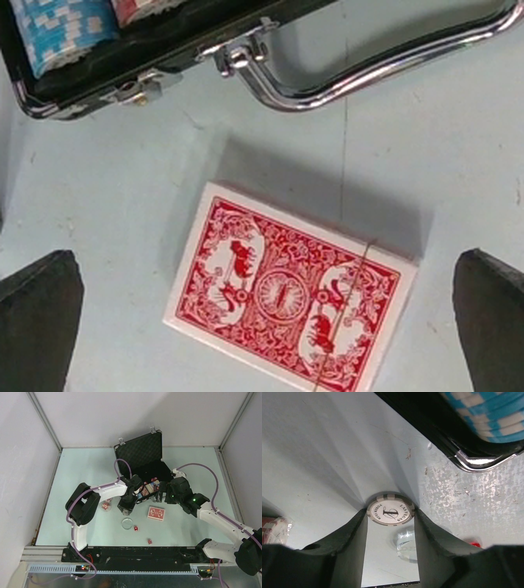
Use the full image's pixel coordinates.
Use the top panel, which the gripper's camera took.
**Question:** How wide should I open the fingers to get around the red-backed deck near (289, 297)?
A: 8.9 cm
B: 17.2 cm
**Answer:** A: 8.9 cm

